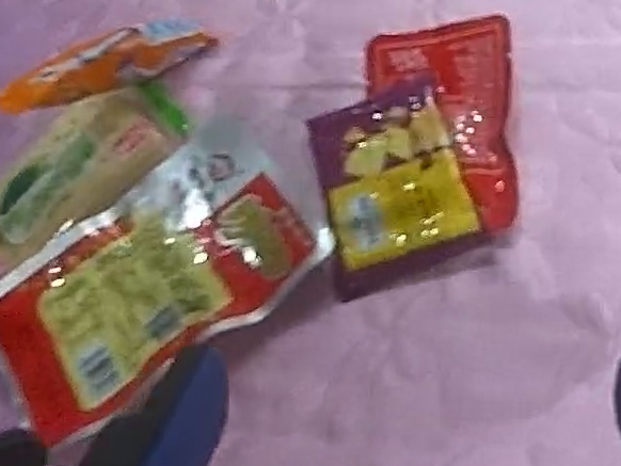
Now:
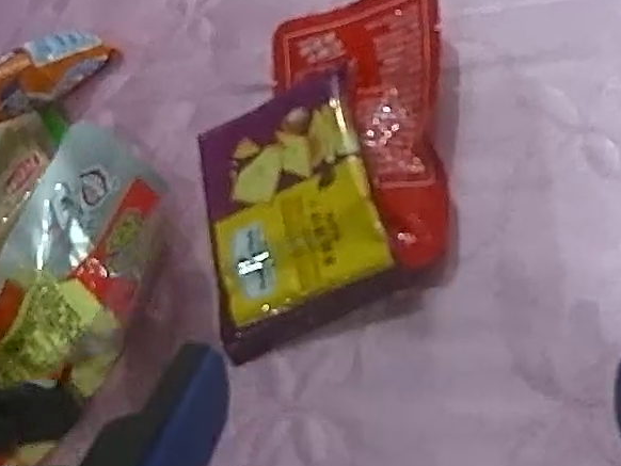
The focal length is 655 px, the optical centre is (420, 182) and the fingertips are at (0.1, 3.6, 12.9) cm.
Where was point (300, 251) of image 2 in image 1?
[405, 216]
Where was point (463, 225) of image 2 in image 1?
[525, 203]
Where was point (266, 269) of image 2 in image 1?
[375, 227]
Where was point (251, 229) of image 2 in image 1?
[362, 197]
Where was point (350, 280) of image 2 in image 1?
[444, 239]
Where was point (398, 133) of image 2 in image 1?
[477, 133]
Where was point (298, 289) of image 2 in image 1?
[403, 244]
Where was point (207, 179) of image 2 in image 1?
[318, 155]
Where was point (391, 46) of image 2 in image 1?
[469, 65]
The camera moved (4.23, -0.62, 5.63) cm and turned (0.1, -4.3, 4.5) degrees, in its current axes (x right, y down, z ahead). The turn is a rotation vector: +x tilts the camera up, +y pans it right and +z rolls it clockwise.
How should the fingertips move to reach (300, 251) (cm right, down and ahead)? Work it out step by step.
Same point in image 1: (405, 216)
Lens distortion: small
With the camera's turn undone = (405, 216) rotated by (-0.1, 4.3, -4.5) degrees = (457, 216)
Shift in x = 457 − 300 = 157 px
Pixels from centre = 457 − 420 = 37 px
Depth = (focal length × move right − pixels from centre × move ahead) / shift = (655 × 4.23 − 37 × 5.63) / 157 = (2770.65 − 208.31) / 157 = 2562.34 / 157 = 16.3 cm
Right of the camera = (x − centre x) × depth / focal length = (300 − 420) × 16.3 / 655 = -3.0 cm
Down from the camera = (y − centre y) × depth / focal length = (251 − 182) × 16.3 / 655 = 1.7 cm
Offset = (right, down, depth) − fingertips = (-3.0, 1.7, 16.3) − (0.1, 3.6, 12.9) = (-3.1, -1.9, 3.4) cm
If I closed now, would that point be between the fingertips? no
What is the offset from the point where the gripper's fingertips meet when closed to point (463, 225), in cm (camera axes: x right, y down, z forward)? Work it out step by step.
Same point in image 1: (525, 203)
Lens distortion: small
With the camera's turn undone = (525, 203) rotated by (-0.1, 4.3, -4.5) degrees = (577, 194)
Shift in x = 577 − 463 = 114 px
Pixels from centre = 577 − 420 = 157 px
Depth = (focal length × move right − pixels from centre × move ahead) / shift = (655 × 4.23 − 157 × 5.63) / 114 = (2770.65 − 883.91) / 114 = 1886.74 / 114 = 16.6 cm
Right of the camera = (x − centre x) × depth / focal length = (463 − 420) × 16.6 / 655 = 1.1 cm
Down from the camera = (y − centre y) × depth / focal length = (225 − 182) × 16.6 / 655 = 1.1 cm
Offset = (right, down, depth) − fingertips = (1.1, 1.1, 16.6) − (0.1, 3.6, 12.9) = (1.0, -2.5, 3.7) cm
If I closed now, would that point be between the fingertips? no
